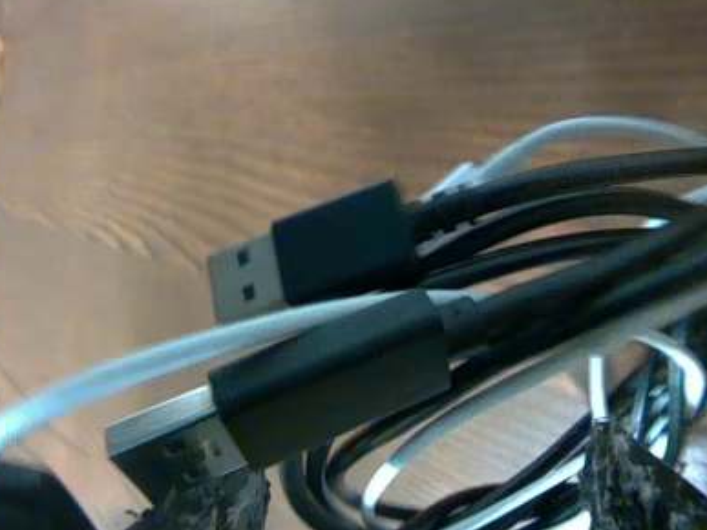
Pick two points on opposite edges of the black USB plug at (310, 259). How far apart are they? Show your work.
True span ≈ 1.4 cm
Edge pixels: (298, 214), (322, 299)
Apparent span = √((322 - 298)² + (299 - 214)²) = 88 px
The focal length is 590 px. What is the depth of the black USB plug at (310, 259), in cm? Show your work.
Depth = focal length · true span / apparent span = 590 · 1.4 / 88 = 9.4 cm
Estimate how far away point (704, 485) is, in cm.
16.9
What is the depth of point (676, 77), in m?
0.178
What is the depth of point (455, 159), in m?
0.236
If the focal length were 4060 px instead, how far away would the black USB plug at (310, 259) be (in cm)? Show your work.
Depth = focal length · true span / apparent span = 4060 · 1.4 / 88 = 64.6 cm
